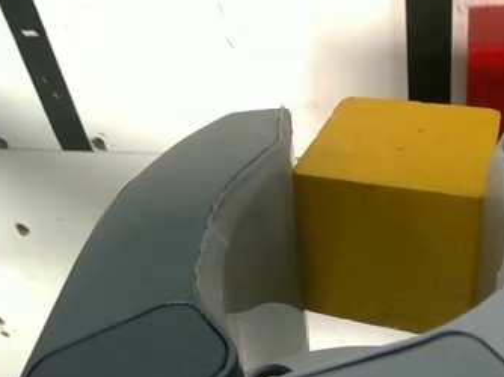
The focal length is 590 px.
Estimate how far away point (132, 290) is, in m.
0.08
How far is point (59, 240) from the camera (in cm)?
37.1
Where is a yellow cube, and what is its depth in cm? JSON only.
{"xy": [409, 251], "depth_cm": 11.2}
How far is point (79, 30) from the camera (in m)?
0.28
